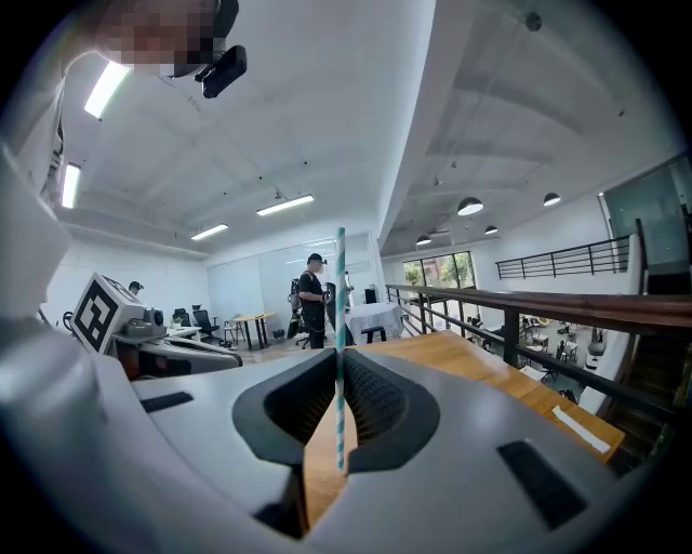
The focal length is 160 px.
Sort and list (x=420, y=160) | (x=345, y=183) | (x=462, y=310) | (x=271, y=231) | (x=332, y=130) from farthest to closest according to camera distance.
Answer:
(x=462, y=310) → (x=271, y=231) → (x=345, y=183) → (x=332, y=130) → (x=420, y=160)

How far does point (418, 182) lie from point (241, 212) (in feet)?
16.177

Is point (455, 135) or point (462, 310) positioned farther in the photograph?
point (462, 310)

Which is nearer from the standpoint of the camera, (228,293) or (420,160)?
(420,160)

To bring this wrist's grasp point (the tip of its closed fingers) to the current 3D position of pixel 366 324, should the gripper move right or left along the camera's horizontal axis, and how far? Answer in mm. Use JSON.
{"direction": "right", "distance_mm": 236}

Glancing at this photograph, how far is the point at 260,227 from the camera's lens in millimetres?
4303

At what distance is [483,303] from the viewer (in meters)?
0.682

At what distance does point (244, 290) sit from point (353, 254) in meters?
3.264

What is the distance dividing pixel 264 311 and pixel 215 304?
77.84 inches

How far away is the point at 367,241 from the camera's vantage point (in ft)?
13.877

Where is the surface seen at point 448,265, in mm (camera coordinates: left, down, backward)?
(-4144, -308, -6021)

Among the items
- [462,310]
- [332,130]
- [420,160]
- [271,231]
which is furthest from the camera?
[462,310]

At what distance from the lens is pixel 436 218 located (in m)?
5.877

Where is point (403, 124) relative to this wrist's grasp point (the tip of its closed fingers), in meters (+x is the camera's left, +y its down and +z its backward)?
(-0.454, -1.203, -0.864)

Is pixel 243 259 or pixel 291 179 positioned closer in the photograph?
pixel 291 179

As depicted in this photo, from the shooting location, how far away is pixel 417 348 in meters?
0.782

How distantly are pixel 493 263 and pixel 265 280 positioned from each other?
28.214 feet

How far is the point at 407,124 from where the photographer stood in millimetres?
921

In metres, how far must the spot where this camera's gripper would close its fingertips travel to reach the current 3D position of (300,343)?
3.834

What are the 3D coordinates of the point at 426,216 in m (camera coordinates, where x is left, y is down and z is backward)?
(-3.136, -2.199, -5.831)

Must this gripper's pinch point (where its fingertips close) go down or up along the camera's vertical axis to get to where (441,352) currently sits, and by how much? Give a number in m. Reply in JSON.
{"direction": "down", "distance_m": 0.329}

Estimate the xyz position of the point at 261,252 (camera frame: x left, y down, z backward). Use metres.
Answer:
(2.385, -0.577, -4.268)

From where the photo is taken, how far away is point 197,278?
4243 millimetres

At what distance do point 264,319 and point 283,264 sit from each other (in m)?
1.609

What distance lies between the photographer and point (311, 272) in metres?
2.294

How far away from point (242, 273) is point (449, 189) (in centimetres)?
655.0

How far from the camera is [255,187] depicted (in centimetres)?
330.5
